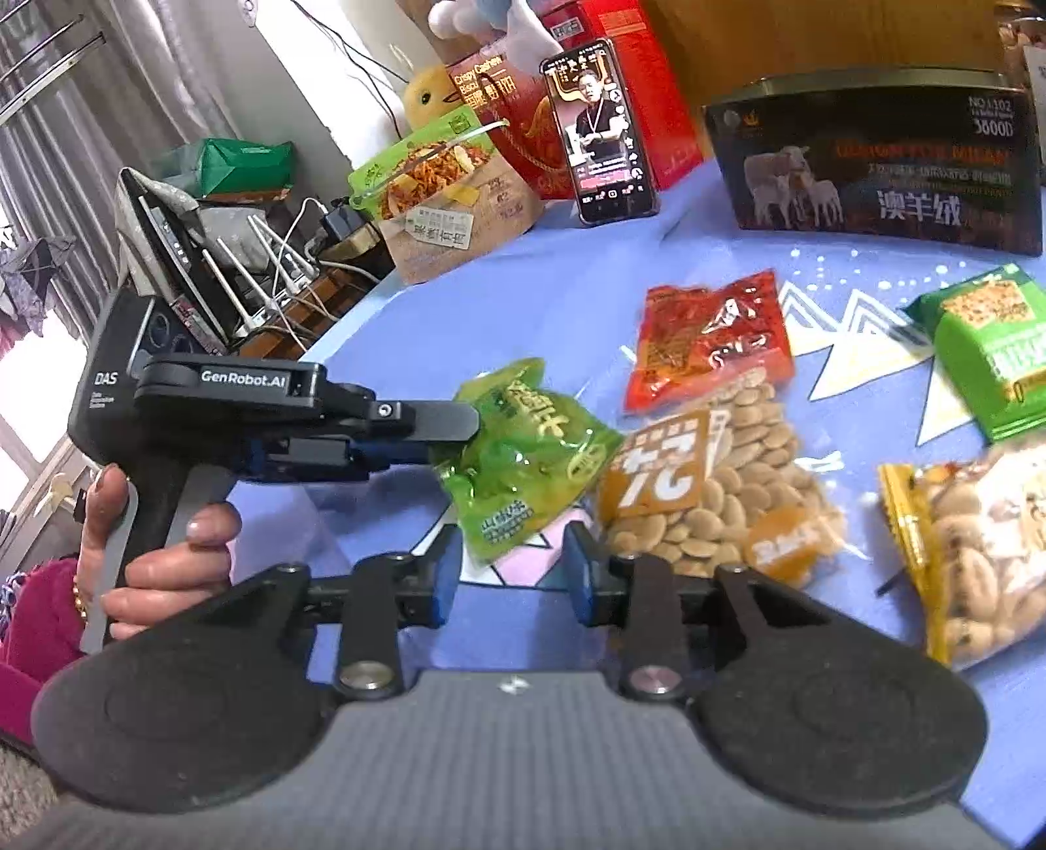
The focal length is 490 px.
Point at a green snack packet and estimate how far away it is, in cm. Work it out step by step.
Location: (539, 450)
Edge pixels: (455, 506), (566, 396)
Size in pixels = √((566 - 455)² + (506 - 396)²) = 156 px
Real size ≈ 6.3 cm
Distance from the camera = focal length × real size / size in pixels = 490 × 6.3 / 156 = 19.8 cm
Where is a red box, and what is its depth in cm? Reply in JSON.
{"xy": [575, 21], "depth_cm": 31.5}
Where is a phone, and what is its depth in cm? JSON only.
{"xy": [601, 136], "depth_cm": 35.9}
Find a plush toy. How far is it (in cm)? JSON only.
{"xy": [528, 42], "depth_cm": 34.1}
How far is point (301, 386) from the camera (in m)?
0.173
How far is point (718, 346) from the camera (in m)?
0.193
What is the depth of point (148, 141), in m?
1.093
